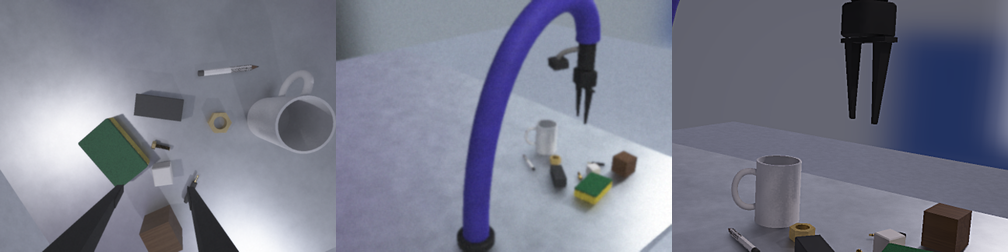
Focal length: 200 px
Find out if the bolt at [159, 146] is farther than 140 mm from the camera
(yes/no)
yes
Find out if the block at [162, 173] is farther than 100 mm from the camera
(yes/no)
yes
Find out if the mug at [296, 120] is farther than 500 mm from the camera
(yes/no)
no
Find out if the plug at [192, 184] is farther than 200 mm from the camera
(yes/no)
yes
